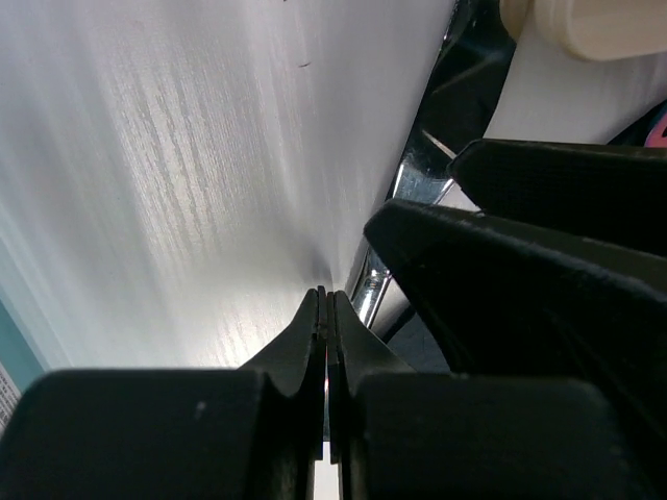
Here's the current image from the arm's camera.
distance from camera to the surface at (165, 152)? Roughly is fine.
~12 centimeters
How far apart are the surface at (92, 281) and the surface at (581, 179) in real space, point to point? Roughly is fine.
~16 centimeters
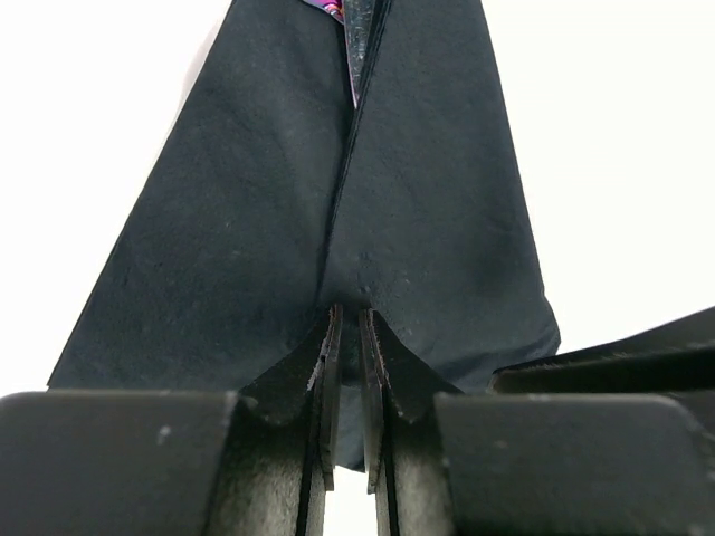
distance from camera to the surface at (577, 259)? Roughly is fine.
~19 centimeters
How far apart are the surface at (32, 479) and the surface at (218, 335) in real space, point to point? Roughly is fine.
~11 centimeters
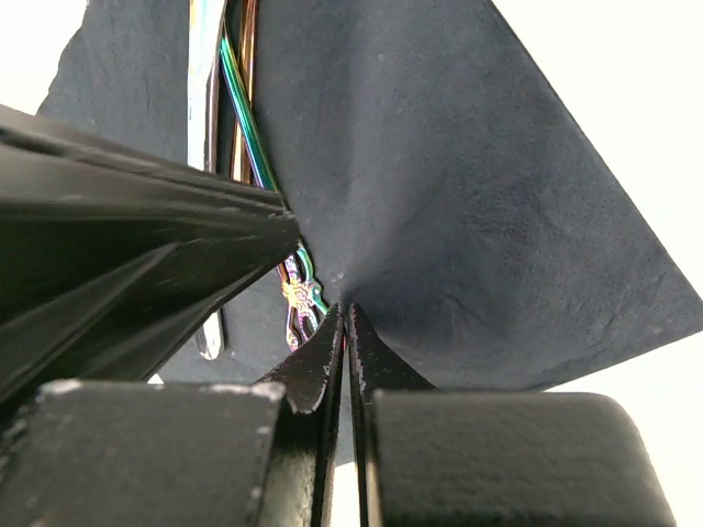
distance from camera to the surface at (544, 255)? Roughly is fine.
~12 centimeters
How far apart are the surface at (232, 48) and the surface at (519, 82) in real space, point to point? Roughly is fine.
~9 centimeters
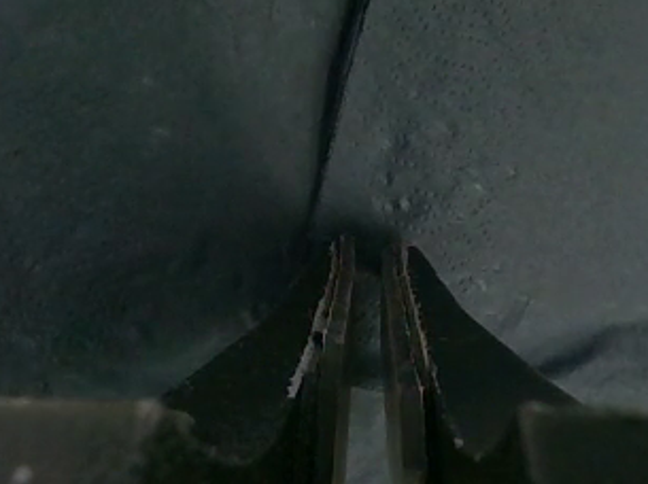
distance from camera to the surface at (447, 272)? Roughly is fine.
~16 centimeters
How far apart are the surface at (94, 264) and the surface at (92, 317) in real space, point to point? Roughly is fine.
~1 centimeter
